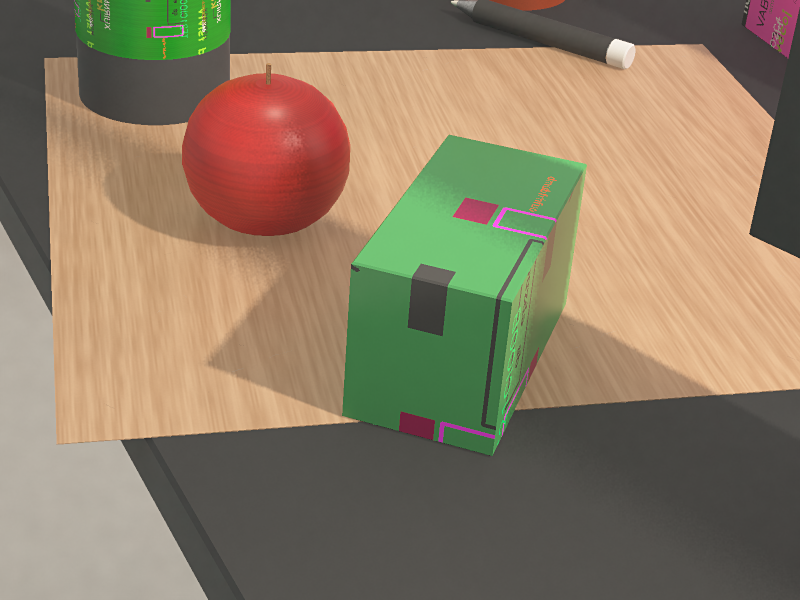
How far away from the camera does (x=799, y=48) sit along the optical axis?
57.4 cm

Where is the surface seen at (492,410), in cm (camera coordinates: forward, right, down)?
(59.8, 3.7, 4.4)

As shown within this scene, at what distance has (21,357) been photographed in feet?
6.48

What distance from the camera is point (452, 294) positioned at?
577 mm

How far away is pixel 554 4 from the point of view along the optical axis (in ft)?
3.43

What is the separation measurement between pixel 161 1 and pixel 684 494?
400 millimetres

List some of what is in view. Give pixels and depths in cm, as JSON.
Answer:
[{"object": "marker", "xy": [549, 32], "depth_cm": 97.1}]

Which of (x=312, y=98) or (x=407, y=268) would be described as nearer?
(x=407, y=268)

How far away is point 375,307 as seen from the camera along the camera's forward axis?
0.59 metres

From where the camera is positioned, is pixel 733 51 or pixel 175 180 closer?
pixel 175 180

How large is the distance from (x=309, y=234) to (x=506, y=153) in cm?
12.7

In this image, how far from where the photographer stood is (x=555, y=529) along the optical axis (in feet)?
1.89

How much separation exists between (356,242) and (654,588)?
26.7 centimetres

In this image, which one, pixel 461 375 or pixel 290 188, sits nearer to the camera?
pixel 461 375

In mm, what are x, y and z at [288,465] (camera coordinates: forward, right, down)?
(598, -45, 66)

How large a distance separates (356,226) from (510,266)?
0.19m

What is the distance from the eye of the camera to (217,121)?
707 mm

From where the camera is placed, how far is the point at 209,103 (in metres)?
0.72
